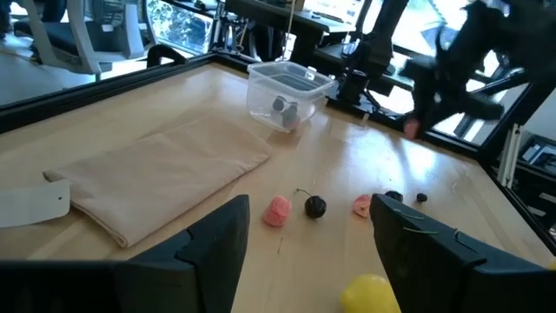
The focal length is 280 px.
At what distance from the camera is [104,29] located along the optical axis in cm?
137.2

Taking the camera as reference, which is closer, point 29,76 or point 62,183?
point 62,183

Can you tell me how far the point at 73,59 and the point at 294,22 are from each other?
1.125 metres

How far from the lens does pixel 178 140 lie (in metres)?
0.351

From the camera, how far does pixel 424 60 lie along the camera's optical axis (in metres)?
0.441

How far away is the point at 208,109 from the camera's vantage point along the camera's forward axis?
0.486 m

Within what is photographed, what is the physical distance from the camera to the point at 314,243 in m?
0.293

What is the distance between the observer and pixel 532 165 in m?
0.658

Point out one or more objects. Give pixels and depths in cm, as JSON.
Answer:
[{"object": "tupperware", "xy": [287, 87], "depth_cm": 44.8}]

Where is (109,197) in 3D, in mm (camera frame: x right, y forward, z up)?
(-152, 247, -34)

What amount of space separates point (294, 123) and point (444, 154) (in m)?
0.403

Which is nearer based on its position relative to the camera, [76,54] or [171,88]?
[171,88]

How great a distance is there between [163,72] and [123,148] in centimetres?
29.4

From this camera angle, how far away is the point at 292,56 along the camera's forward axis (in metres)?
1.022

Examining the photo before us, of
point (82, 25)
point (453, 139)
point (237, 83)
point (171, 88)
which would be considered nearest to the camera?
point (171, 88)

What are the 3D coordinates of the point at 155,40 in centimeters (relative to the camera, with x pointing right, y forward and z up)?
(-77.3, 171.7, 72.9)

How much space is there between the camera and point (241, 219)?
94 millimetres

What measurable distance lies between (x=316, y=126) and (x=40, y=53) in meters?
1.460
